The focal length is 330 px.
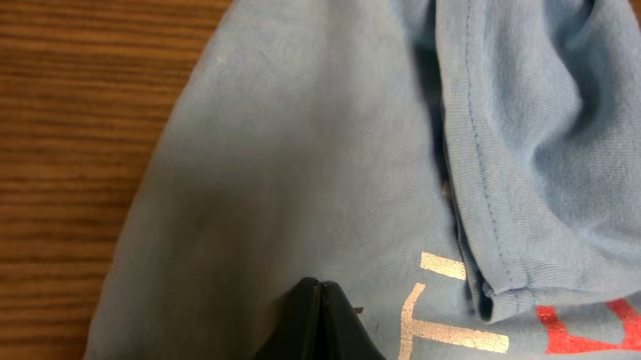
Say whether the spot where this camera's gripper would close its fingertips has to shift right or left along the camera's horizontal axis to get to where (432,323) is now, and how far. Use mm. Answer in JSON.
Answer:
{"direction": "right", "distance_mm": 37}

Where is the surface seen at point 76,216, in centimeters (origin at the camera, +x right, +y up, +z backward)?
(-7.0, -1.0, -9.2)

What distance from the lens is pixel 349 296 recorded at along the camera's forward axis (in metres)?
0.101

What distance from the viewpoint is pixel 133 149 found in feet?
0.315

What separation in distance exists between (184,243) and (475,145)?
0.332ft

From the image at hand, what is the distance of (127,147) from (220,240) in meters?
0.039

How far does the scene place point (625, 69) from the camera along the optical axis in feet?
0.389

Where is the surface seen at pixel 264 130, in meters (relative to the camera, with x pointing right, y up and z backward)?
(-0.018, 0.016, -0.103)

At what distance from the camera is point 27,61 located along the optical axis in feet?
0.310

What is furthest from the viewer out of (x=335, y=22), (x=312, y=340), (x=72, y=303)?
(x=335, y=22)

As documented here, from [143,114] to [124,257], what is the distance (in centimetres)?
4.2

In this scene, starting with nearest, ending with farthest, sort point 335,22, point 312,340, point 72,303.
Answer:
point 312,340, point 72,303, point 335,22

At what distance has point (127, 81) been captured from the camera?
98 mm

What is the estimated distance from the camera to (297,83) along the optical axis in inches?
4.21

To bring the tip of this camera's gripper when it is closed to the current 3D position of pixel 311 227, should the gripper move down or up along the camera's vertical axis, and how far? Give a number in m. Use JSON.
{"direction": "up", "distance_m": 0.019}

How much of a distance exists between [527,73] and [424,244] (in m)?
0.075

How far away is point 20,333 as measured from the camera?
8.6 centimetres

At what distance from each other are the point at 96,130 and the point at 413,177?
0.326ft

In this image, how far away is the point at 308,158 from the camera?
0.104 metres

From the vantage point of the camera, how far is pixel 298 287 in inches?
3.47

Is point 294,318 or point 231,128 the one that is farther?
point 231,128

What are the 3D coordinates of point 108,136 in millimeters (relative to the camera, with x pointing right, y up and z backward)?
(-63, 13, -95)

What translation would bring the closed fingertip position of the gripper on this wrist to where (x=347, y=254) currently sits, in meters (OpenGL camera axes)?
(0.009, 0.011, -0.007)

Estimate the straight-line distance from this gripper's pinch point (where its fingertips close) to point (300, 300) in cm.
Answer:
1.9

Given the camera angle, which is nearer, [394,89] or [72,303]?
[72,303]

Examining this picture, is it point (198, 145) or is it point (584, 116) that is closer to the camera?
point (198, 145)
